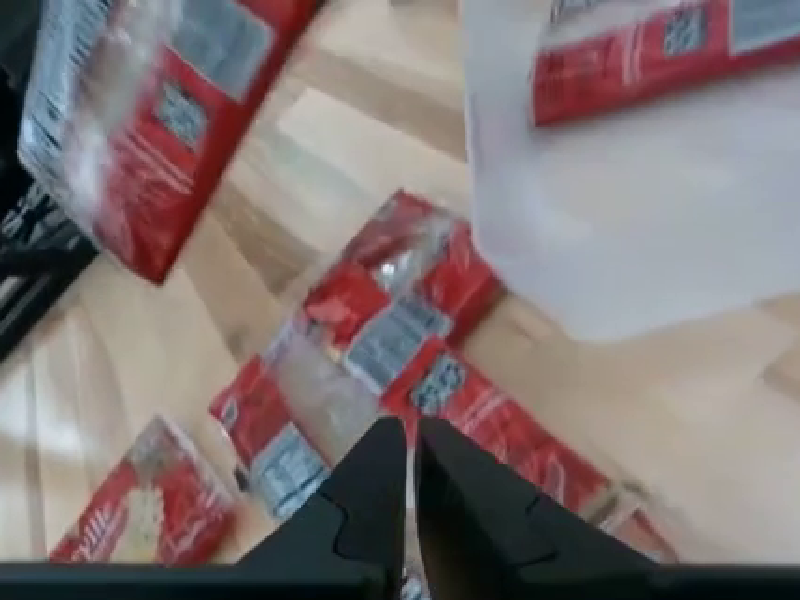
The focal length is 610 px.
Could the gripper sweep through the whole left half of the photo and hit the part of the popcorn bag at (165, 96)?
(1) yes
(2) no
1
If this photo were printed across a two-page spread, which page would the red bag at (630, 49) be on, right or left?
(1) right
(2) left
1
Which side should I shove the popcorn bag at (165, 96) from, left or right, so it slides out of the frame across the closer side edge?
(1) left
(2) right
2
